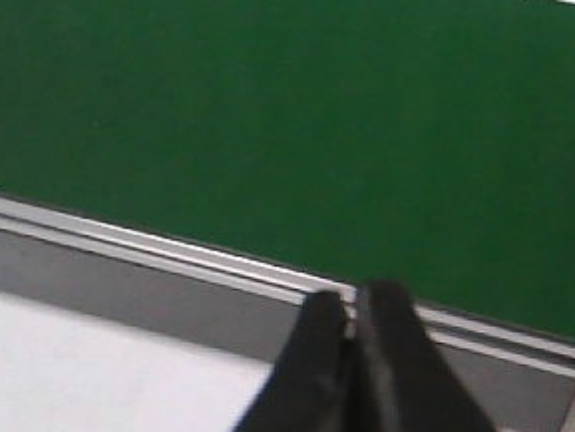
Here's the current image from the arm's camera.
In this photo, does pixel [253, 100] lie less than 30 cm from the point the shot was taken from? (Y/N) N.
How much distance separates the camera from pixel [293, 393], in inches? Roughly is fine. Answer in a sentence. The distance between the lens and pixel [293, 393] is 4 in.
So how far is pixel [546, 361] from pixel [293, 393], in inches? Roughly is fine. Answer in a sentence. The distance of pixel [546, 361] from pixel [293, 393] is about 9 in.
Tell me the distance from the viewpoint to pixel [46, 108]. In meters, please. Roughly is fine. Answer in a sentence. The range from the camera to pixel [46, 108] is 0.36 m.
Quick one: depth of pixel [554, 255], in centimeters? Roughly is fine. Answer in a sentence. In camera coordinates, pixel [554, 255] has a depth of 32 cm.
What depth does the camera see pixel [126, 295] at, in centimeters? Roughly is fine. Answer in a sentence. The estimated depth of pixel [126, 295] from the camera is 36 cm.
